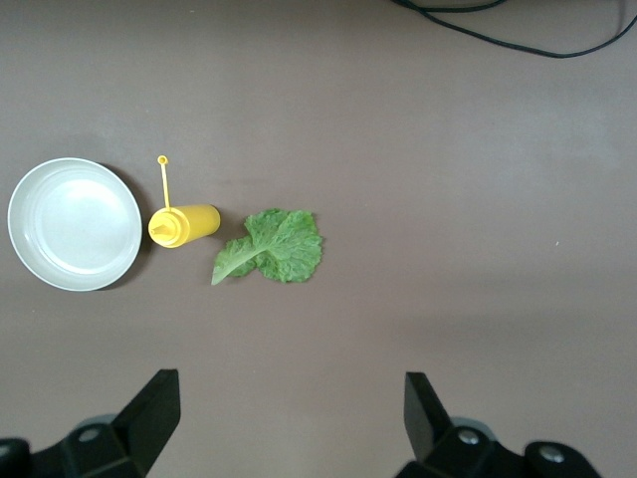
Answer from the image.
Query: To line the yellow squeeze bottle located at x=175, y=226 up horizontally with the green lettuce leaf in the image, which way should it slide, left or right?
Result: right
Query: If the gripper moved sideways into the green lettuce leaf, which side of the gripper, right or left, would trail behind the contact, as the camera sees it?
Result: right
